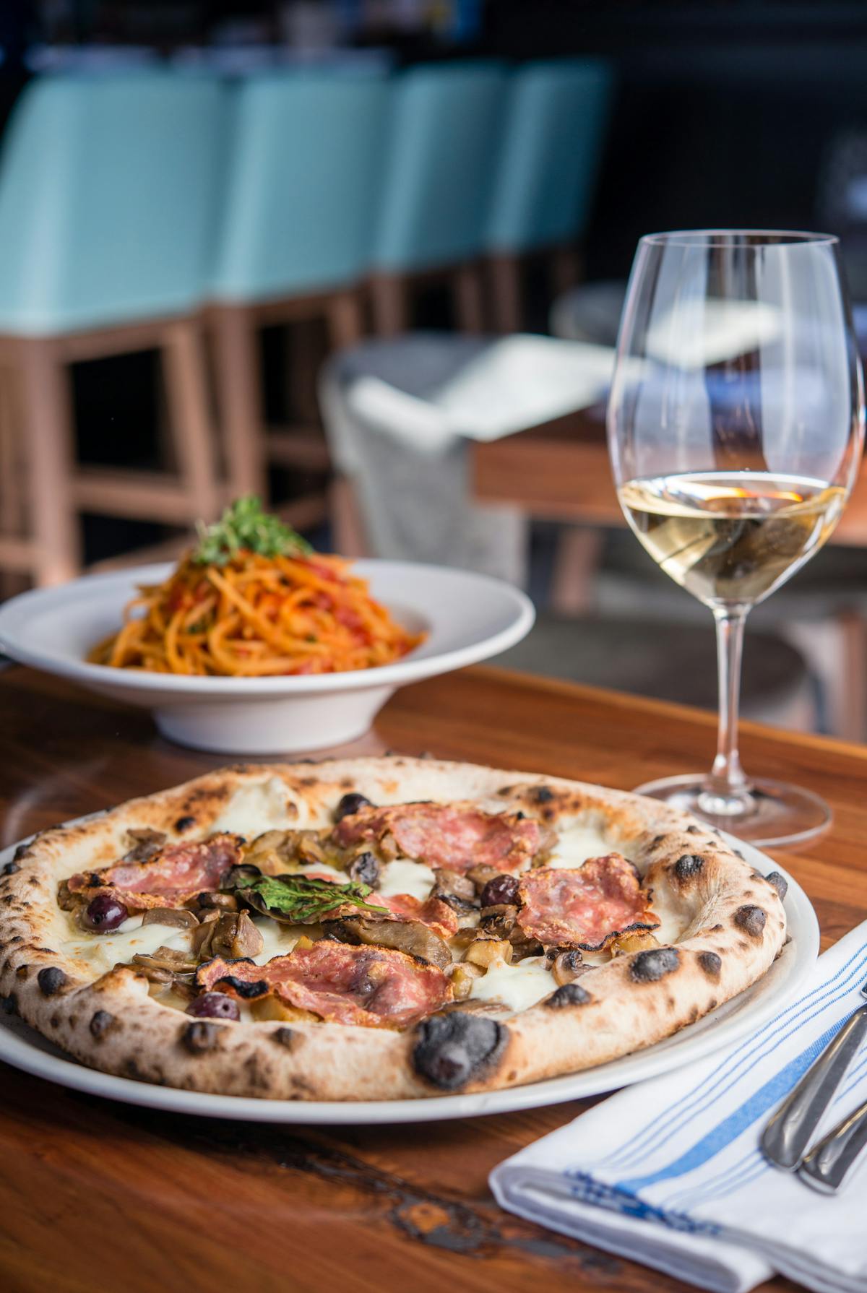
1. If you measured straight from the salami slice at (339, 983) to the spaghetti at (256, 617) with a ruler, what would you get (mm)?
413 mm
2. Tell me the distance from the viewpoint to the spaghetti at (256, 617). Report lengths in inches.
46.8 in
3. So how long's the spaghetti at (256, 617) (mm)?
171 mm
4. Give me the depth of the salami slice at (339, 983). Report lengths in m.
0.800 m
